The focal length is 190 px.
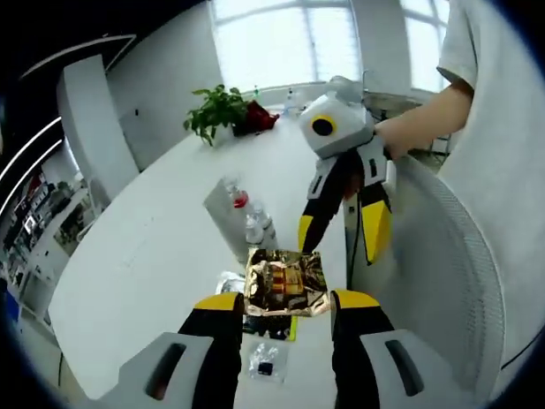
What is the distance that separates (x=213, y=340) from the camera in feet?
0.189

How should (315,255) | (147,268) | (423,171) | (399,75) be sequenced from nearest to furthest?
(315,255) < (423,171) < (147,268) < (399,75)

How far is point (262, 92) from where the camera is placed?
2.022 metres

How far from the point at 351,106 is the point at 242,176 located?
20.68 inches

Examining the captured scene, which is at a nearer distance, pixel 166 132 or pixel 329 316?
pixel 329 316

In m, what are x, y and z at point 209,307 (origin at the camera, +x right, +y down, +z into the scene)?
(-0.033, 0.054, 0.084)

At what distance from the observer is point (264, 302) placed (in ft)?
0.371

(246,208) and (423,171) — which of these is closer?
(423,171)

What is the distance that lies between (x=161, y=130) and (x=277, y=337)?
127.89 inches

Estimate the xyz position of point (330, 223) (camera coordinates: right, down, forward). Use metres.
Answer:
(0.132, 0.044, 0.409)

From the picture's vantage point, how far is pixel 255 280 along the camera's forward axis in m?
0.125

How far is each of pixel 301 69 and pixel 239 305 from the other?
242.9 cm

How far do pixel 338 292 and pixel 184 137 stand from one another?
3.079 metres

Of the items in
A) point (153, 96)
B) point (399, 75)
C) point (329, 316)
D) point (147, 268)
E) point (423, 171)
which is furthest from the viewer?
point (153, 96)

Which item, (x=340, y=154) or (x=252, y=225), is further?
(x=252, y=225)

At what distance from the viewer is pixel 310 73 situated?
1827mm

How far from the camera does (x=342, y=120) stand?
0.172 metres

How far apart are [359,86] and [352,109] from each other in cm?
221.5

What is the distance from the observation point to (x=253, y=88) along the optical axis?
81.20 inches

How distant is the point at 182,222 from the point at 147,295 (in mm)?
249

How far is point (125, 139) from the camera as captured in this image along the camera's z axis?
2603mm

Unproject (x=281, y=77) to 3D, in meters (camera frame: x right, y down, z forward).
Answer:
(0.091, -1.561, 1.917)

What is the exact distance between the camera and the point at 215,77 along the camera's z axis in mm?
1974
